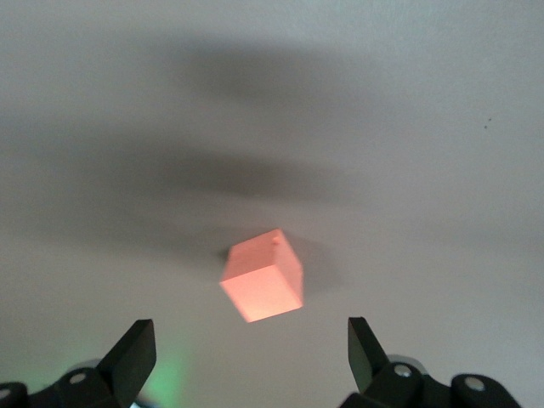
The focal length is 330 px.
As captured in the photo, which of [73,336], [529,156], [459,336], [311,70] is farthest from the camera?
[73,336]

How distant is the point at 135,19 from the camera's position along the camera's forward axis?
271 millimetres

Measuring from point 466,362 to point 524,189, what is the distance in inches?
10.22

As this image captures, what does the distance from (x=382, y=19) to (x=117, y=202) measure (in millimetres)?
313

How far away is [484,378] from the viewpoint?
97 millimetres

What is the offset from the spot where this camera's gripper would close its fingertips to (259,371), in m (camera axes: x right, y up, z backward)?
(-0.011, -0.187, -0.322)

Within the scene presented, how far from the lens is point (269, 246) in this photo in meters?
0.336

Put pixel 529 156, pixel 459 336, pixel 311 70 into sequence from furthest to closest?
pixel 459 336
pixel 529 156
pixel 311 70

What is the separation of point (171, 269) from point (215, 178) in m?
0.140

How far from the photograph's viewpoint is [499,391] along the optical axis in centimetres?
9.3

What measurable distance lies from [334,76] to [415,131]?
0.293 ft

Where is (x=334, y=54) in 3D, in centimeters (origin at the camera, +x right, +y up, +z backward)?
(5.0, 12.5, -27.2)

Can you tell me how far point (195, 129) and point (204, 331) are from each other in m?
0.284

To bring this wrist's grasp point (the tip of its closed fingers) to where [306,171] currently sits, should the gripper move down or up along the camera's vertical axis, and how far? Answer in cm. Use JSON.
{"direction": "up", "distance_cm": 9.3}

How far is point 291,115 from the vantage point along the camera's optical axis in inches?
11.78

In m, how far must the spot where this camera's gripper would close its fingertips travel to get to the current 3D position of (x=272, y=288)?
0.156

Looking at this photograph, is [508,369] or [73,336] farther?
[73,336]

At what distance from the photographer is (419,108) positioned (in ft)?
0.944

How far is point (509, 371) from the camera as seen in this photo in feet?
1.453

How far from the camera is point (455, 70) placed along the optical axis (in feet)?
0.888

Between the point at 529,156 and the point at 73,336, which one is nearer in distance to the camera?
the point at 529,156

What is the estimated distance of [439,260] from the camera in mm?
364

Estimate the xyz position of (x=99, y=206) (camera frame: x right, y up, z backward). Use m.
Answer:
(-0.195, -0.002, -0.365)

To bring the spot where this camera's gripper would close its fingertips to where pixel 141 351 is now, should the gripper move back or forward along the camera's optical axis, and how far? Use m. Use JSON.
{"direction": "back", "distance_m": 0.030}

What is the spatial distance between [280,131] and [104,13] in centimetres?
17.6

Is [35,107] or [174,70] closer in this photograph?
[174,70]

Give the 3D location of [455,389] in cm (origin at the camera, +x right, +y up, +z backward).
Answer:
(5.4, -5.5, -9.7)
